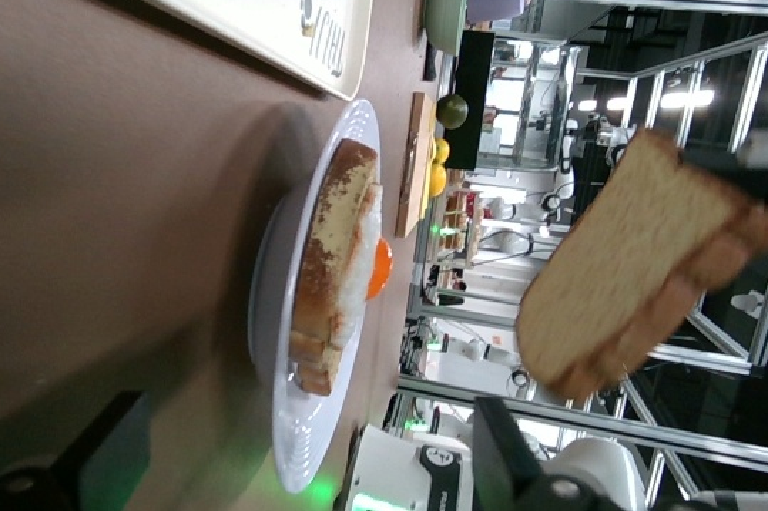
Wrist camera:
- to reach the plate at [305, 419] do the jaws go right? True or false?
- False
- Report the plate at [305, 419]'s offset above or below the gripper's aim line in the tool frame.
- 0.067 m down
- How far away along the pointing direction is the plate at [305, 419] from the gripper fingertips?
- Roughly 0.144 m
